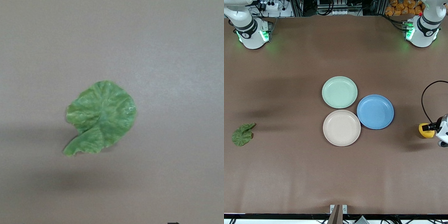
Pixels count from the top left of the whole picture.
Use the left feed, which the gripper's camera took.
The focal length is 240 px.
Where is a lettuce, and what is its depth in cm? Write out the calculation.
Pixel: (100, 116)
Edges: (63, 153), (125, 91)
Size in pixels = √((125 - 63)² + (153 - 91)²) = 88 px
Actual size ≈ 14.9 cm
Depth = focal length × actual size / size in pixels = 240 × 14.9 / 88 = 40.6 cm
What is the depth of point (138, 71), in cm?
39.3
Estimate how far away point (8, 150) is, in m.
0.420
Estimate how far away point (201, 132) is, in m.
0.404
